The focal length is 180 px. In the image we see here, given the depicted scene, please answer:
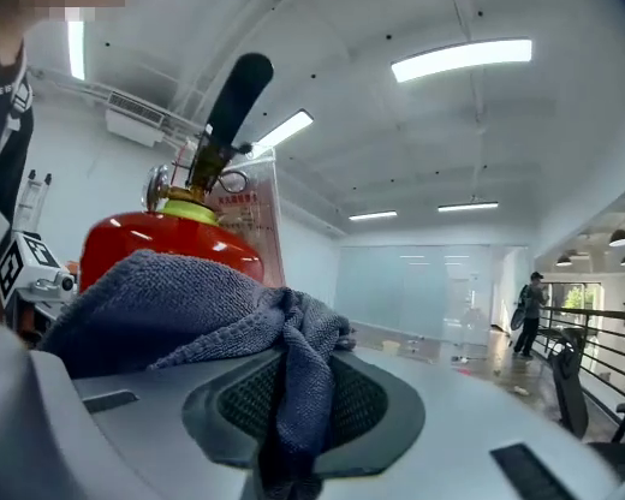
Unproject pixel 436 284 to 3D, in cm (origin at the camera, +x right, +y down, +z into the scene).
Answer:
(306.0, 82.9, 394.5)

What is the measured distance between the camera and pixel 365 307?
15.940 feet

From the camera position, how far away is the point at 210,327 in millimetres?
85

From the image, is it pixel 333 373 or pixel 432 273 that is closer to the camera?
pixel 333 373

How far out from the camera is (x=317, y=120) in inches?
107.92

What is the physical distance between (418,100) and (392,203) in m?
3.180

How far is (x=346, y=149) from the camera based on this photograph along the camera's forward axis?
3377 millimetres

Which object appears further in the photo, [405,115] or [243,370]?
[405,115]

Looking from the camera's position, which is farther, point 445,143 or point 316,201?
point 316,201

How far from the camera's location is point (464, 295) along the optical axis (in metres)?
3.479

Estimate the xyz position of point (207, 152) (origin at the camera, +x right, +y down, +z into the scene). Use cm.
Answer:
(-7.6, -7.2, 11.2)

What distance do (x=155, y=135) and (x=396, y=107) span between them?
369.7 centimetres

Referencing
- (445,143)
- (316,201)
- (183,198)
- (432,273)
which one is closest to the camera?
(183,198)

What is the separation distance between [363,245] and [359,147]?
303.1 cm

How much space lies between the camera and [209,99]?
2.095 meters

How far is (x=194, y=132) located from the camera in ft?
7.783

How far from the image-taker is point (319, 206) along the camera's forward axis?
202.03 inches

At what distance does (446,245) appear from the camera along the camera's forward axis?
4.051 meters

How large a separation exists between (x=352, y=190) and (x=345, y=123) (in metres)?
2.321

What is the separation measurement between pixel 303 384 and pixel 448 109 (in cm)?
352.5

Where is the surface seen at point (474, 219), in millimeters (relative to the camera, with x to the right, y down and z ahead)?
(4095, -792, 3723)

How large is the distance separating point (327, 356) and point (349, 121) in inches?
136.38

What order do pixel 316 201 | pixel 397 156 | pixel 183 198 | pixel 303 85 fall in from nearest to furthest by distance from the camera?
pixel 183 198 → pixel 303 85 → pixel 397 156 → pixel 316 201
